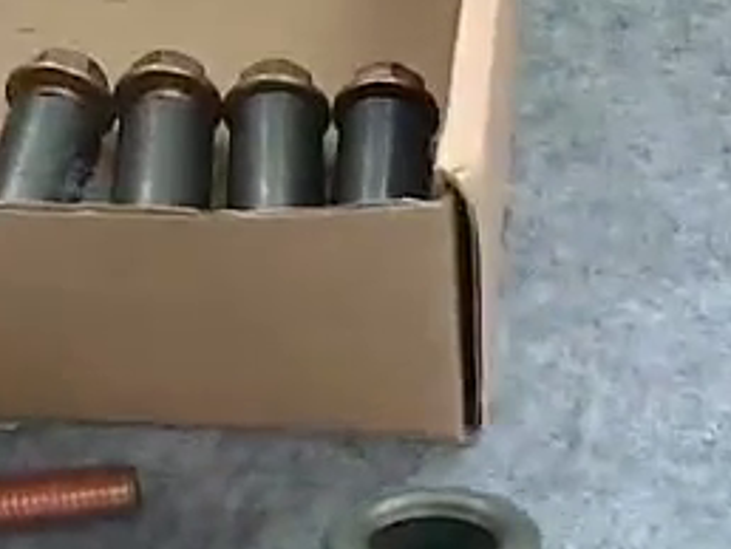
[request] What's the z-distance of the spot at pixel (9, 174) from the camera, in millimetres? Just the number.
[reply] 242
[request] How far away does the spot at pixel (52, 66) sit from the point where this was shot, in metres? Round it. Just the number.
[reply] 0.25
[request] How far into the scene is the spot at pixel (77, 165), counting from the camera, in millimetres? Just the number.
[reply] 250
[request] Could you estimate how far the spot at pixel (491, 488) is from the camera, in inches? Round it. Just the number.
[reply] 8
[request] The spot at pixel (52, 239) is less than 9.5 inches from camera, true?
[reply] yep
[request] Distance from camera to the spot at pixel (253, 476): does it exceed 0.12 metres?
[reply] yep
